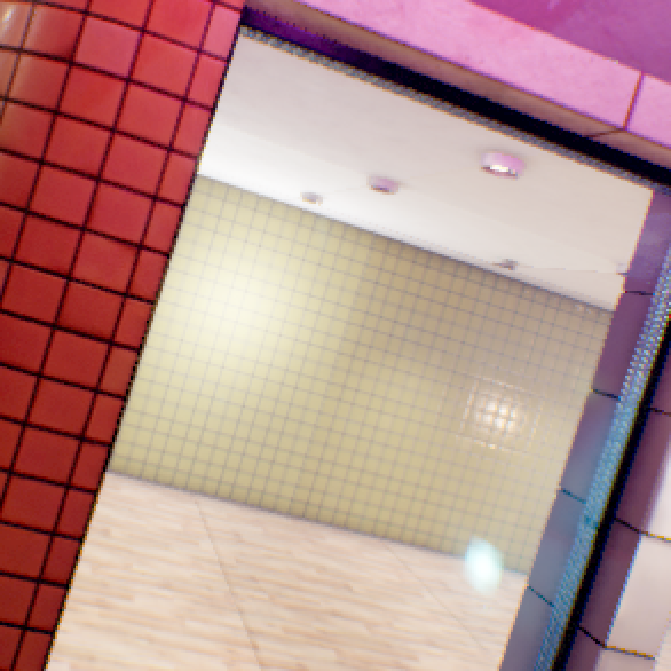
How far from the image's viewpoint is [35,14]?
2.61 m

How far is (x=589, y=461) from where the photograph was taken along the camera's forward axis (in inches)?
164

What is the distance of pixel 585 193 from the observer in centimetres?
532

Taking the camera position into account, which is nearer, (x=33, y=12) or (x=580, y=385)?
(x=33, y=12)

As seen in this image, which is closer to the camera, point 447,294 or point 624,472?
point 624,472

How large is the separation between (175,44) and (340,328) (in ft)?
27.8

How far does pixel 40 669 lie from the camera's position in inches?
111

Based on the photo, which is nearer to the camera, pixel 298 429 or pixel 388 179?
pixel 388 179

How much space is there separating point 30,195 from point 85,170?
231 mm

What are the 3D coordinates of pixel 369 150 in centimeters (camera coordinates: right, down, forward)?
(23, -146, 574)

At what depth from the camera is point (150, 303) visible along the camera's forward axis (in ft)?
9.09

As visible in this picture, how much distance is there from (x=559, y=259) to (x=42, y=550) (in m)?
7.08

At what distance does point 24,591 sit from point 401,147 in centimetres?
393

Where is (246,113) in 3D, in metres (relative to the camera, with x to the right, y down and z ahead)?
(-0.72, -1.75, 5.62)

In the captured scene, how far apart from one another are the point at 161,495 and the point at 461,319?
17.2 feet

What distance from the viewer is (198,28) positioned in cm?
269

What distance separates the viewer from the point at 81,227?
2651 mm

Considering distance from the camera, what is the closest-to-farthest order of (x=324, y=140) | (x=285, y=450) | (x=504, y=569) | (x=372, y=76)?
(x=372, y=76) < (x=324, y=140) < (x=285, y=450) < (x=504, y=569)

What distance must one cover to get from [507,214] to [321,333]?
4629 mm

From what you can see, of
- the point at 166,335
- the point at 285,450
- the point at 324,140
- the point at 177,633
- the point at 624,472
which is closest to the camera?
the point at 624,472

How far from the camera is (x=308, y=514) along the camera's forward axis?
11.3 meters

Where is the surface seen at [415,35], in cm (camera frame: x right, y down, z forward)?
(31, -124, 303)

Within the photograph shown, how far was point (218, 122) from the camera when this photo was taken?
20.5ft
